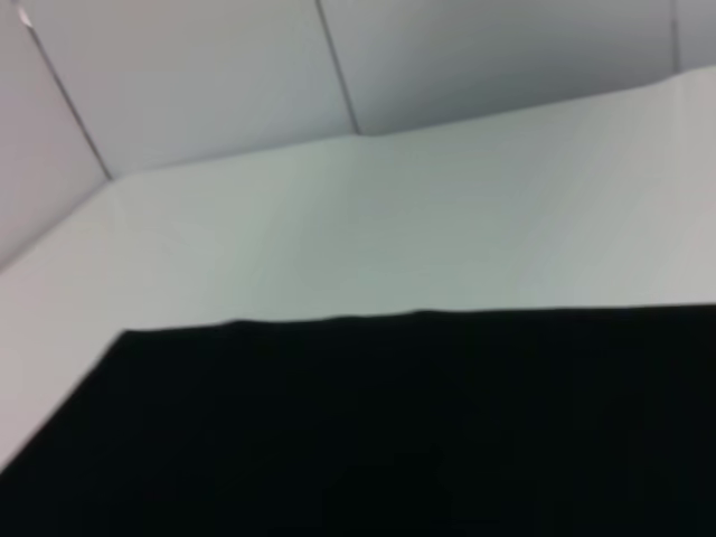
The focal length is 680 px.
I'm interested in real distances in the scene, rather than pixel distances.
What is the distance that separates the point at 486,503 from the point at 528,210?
0.311m

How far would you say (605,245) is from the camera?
52.4 cm

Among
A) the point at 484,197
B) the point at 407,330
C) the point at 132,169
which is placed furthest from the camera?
the point at 132,169

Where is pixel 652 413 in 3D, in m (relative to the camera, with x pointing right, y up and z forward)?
(0.159, -0.079, 0.378)

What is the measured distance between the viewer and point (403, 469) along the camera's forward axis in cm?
39.4

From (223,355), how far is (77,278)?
308 millimetres

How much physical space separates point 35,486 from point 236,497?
0.544 feet

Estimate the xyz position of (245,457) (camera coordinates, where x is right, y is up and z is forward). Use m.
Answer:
(-0.077, -0.121, 0.442)

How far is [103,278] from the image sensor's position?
74.7cm

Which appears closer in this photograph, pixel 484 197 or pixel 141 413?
pixel 141 413

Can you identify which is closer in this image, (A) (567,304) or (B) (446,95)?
(A) (567,304)

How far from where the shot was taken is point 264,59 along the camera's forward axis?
2.824 feet

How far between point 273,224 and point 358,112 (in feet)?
0.752

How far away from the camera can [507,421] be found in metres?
0.402

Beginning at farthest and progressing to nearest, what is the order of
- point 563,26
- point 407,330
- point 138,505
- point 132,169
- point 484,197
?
point 132,169 → point 563,26 → point 484,197 → point 407,330 → point 138,505

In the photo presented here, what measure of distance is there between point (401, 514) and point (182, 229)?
1.699 ft

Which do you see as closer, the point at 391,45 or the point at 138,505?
the point at 138,505

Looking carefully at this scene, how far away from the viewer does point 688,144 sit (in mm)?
615

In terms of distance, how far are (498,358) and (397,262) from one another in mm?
168

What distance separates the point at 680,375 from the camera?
1.294ft

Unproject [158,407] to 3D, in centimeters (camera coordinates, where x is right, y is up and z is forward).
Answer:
(-15.6, -10.3, 51.5)

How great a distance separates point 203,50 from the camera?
87.0 cm

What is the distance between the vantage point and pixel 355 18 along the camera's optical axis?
0.806m
